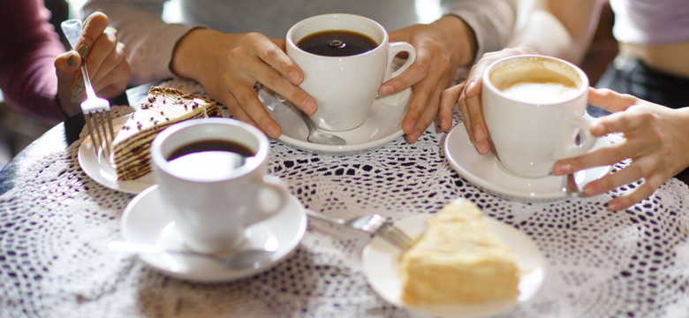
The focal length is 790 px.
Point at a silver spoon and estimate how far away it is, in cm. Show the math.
Location: (224, 260)
Edge pixels: (108, 246), (270, 260)
Apparent size = sqrt((270 - 108)^2 + (260 - 246)^2) = 163 px
Real size: about 13.0 cm
Depth = focal length * real size / apparent size = 790 * 13.0 / 163 = 63.0 cm
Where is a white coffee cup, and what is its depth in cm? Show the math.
Location: (215, 181)
Edge pixels: (184, 121), (244, 236)
Apparent size = sqrt((244 - 184)^2 + (236 - 121)^2) = 130 px
Real size: about 10.3 cm
Depth = focal length * real size / apparent size = 790 * 10.3 / 130 = 62.6 cm
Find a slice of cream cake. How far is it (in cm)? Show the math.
Location: (458, 261)
Edge pixels: (399, 266), (514, 256)
Apparent size = sqrt((514 - 399)^2 + (266 - 256)^2) = 115 px
Real size: about 8.7 cm
Depth = focal length * real size / apparent size = 790 * 8.7 / 115 = 59.8 cm
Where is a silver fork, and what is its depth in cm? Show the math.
Location: (92, 102)
Edge pixels: (71, 18), (108, 156)
Apparent size = sqrt((108 - 71)^2 + (156 - 18)^2) = 143 px
Real size: about 14.5 cm
Depth = focal length * real size / apparent size = 790 * 14.5 / 143 = 80.1 cm
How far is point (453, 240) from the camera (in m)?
0.615
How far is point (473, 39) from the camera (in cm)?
102.6
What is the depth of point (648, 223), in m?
0.717
